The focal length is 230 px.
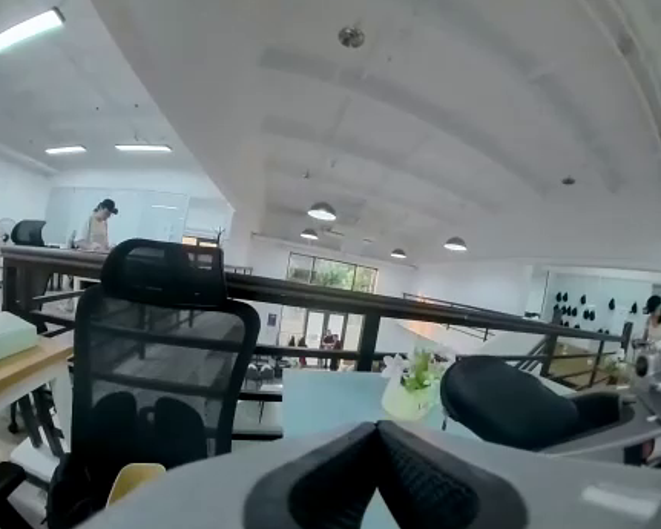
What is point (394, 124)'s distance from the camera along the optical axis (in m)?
3.293

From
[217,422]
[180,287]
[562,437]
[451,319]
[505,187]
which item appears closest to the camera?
[562,437]

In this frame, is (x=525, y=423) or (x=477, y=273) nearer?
(x=525, y=423)

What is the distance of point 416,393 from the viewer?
0.428m

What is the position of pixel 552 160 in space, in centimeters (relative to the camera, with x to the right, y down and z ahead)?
(331.5, -184.7, 255.6)

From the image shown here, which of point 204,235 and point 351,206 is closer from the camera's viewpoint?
point 204,235

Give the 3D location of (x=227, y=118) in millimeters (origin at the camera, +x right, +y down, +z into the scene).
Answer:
(-1334, -1855, 2757)

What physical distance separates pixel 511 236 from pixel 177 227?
22.653ft

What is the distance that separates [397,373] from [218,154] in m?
3.510

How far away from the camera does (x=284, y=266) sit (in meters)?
6.224

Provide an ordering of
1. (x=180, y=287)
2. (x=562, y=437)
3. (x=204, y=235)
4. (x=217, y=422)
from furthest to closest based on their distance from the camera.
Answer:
1. (x=204, y=235)
2. (x=180, y=287)
3. (x=217, y=422)
4. (x=562, y=437)

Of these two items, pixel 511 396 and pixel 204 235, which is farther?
pixel 204 235

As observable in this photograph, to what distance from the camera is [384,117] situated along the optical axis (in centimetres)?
321.5

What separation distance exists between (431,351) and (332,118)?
3880 millimetres

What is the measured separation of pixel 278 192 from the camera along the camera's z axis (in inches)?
232.63

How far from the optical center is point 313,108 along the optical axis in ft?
10.802

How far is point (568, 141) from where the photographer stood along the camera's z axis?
83.19 inches

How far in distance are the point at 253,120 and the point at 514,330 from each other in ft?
13.759

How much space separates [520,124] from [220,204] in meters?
5.284

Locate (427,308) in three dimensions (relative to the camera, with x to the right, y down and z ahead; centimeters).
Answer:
(37.7, 16.9, 84.2)

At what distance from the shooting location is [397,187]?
189.43 inches

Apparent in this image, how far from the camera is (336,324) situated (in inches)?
226.29

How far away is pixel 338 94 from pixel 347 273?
4.381 metres
